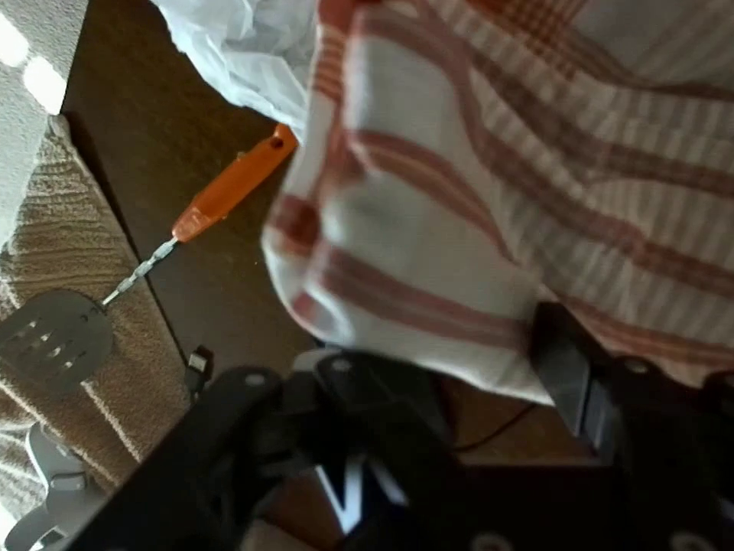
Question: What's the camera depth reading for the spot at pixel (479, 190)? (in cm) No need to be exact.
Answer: 15

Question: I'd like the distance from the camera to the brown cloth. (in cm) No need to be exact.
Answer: 36

